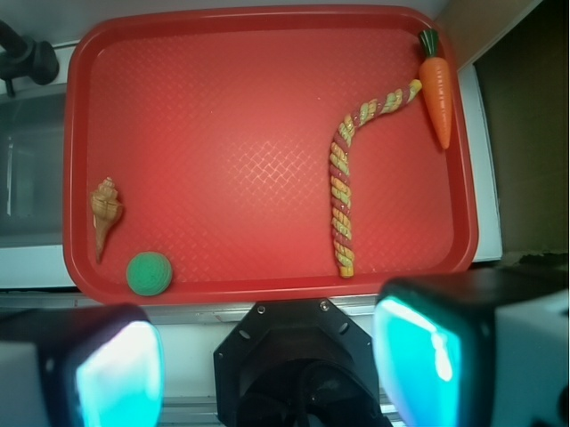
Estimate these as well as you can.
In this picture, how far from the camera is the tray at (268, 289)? That's 269 mm.
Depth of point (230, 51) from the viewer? Roughly 299 mm from the viewpoint.
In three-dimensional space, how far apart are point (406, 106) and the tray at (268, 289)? Around 231 mm, point to point.
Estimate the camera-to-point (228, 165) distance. I'd say 290 mm.
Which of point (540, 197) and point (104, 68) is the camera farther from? Point (104, 68) is further.
